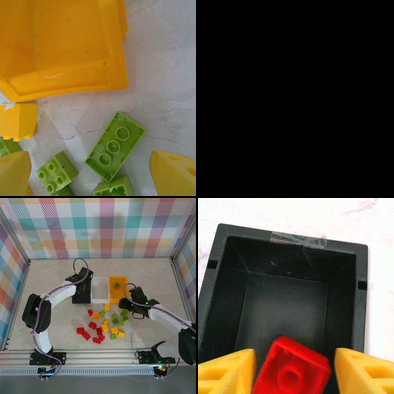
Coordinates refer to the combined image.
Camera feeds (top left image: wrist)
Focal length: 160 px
**Question:** How far am I from the upside-down green lego @ (115, 145), measured at the fingertips?
**Answer:** 0.069 meters

**Question:** Is the yellow lego @ (18, 118) leftward or rightward of the gripper?
**Answer:** left

**Question:** Robot: what's my move to the orange container @ (60, 81) in my own frame, on all axes?
**Answer:** left: 0.026 meters, up: 0.022 meters and forward: 0.068 meters

**Question:** How far does the hand need to go straight ahead to be even with the yellow lego @ (18, 118)?
**Answer:** 0.078 meters

